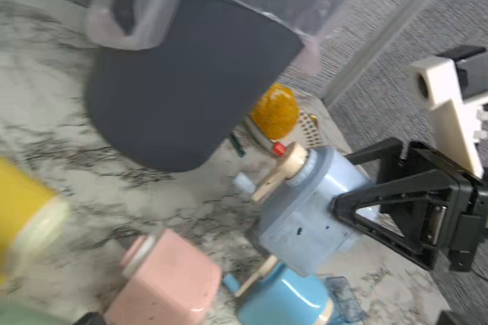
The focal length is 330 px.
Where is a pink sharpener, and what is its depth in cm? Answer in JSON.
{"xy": [162, 303], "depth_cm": 24.5}
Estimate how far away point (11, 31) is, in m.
0.401
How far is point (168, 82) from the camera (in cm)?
33.8
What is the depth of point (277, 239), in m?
0.251
